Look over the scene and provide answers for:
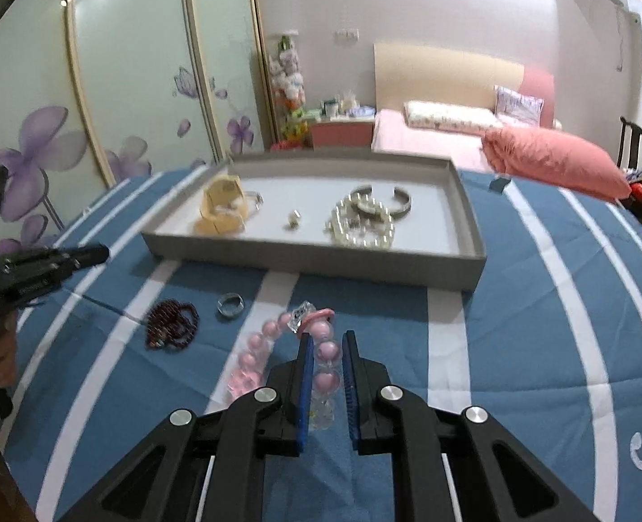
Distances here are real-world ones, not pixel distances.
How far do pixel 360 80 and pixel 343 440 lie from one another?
2.257 m

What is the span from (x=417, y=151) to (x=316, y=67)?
4.082 feet

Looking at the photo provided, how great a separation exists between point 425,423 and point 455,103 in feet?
7.332

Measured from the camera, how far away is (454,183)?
291mm

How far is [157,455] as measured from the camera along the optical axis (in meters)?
0.048

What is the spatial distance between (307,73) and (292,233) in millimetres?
2143

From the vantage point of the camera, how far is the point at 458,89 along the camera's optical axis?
1.581m

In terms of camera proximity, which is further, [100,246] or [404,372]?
[100,246]

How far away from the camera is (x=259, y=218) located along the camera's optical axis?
0.304 meters

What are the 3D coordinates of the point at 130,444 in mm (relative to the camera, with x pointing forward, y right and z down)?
(122, -130, 121)

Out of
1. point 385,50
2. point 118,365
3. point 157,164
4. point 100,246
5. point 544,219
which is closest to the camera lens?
point 118,365

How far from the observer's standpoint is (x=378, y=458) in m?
0.117

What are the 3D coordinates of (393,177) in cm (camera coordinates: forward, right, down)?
(33.9, 9.3, -10.9)

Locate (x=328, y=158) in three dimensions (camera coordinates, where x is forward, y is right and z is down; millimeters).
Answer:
(363, 9, -140)

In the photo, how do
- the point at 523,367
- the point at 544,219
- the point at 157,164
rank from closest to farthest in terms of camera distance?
the point at 523,367 < the point at 544,219 < the point at 157,164

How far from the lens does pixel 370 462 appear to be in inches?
4.54

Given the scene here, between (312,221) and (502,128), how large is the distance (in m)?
1.270

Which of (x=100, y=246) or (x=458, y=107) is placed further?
(x=458, y=107)

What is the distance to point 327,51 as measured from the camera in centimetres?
169.0

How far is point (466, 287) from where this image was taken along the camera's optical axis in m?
0.190

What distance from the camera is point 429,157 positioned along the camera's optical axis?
1.067 ft

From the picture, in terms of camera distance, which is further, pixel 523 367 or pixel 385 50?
pixel 385 50

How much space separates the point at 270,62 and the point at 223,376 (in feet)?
7.187
